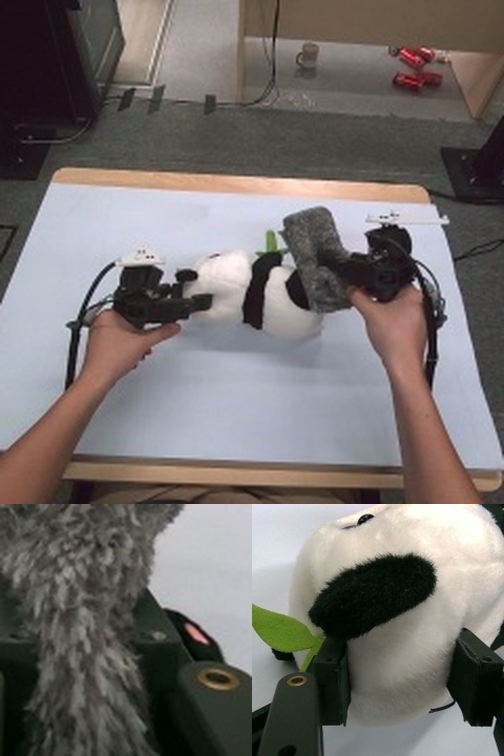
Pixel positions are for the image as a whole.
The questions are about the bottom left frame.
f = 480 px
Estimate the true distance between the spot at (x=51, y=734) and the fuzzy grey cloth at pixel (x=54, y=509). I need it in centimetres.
3.9
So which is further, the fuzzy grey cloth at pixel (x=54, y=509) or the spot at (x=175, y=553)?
spot at (x=175, y=553)
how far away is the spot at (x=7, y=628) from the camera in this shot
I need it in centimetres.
8.1
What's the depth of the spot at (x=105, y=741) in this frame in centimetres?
7.4
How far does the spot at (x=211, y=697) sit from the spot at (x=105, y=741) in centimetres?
1.7
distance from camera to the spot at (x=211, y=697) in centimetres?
7.4
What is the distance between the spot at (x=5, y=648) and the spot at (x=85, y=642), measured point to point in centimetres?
1.3
